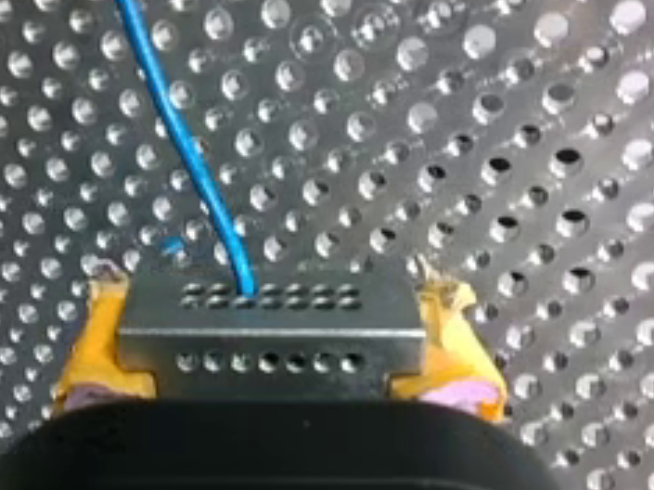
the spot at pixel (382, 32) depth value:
26 centimeters
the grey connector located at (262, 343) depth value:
11 centimeters
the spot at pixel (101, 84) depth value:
29 centimeters
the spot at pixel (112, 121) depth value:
30 centimeters
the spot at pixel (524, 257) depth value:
28 centimeters
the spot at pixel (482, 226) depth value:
28 centimeters
